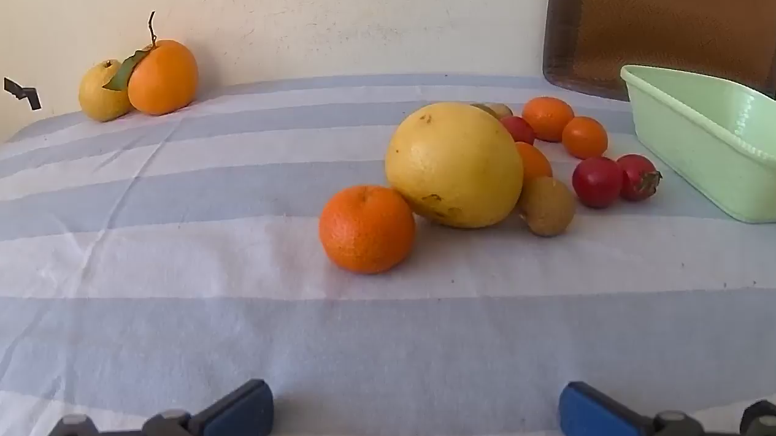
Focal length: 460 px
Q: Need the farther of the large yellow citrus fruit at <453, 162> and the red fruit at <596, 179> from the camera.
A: The red fruit
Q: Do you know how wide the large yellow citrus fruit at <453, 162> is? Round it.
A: Roughly 6 centimeters
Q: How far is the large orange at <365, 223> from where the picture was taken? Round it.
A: Roughly 18 centimeters
